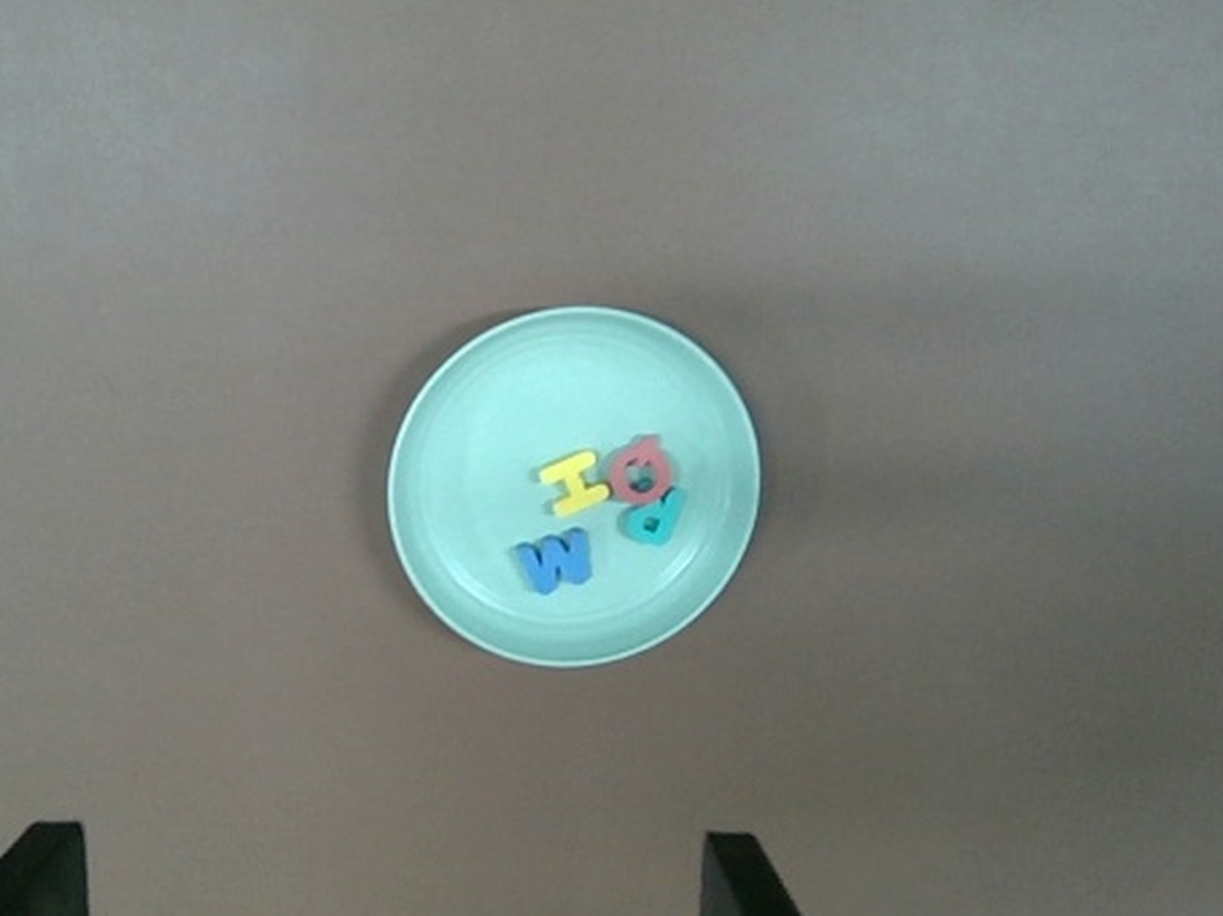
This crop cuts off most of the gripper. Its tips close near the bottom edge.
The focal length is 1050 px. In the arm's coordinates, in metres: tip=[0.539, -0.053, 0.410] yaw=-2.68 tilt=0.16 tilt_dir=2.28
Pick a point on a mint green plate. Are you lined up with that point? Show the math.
Mint green plate: pixel (567, 381)
Where the gripper would land: (413, 425)
Gap right in the image ≈ 0.083 m
Gap up in the image ≈ 0.019 m
Image right, in the arm's axes = (cos(yaw), sin(yaw)) = (cos(-2.68), sin(-2.68)) = (-0.895, -0.445)
Image up, in the arm's axes = (-sin(yaw), cos(yaw)) = (0.445, -0.895)
Move = gap right · image right + gap up · image up = 0.083 · (-0.895, -0.445) + 0.019 · (0.445, -0.895) = (-0.066, -0.054) m
New position = tip + move = (0.539, -0.053) + (-0.066, -0.054) = (0.473, -0.107) m
Length of the move = √((-0.066)² + (-0.054)²) = 0.085 m
Lined up (within 0.02 m)? 0.085 ≥ 0.02, so no
